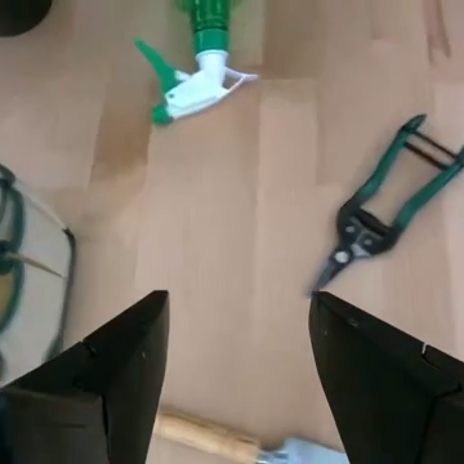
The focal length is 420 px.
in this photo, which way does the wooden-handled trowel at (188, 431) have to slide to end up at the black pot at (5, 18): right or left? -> left
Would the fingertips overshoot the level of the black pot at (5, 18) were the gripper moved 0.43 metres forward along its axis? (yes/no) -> yes
